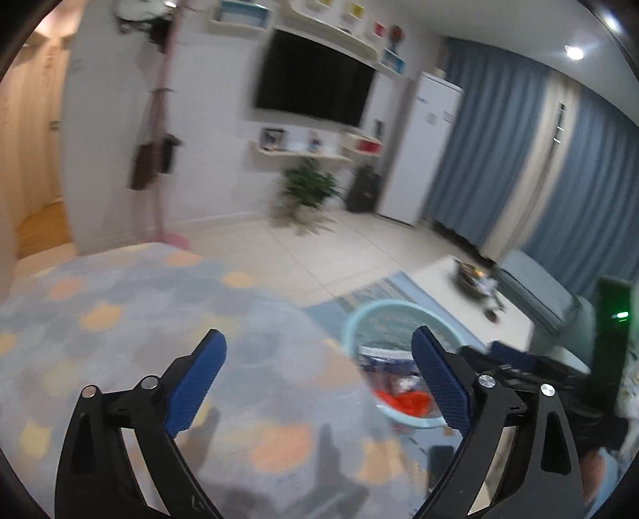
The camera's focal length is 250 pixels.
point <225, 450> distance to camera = 0.14 m
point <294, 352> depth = 0.24 m
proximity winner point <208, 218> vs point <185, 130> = point <185, 130>
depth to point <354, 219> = 2.41 m
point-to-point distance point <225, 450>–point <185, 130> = 1.64 m
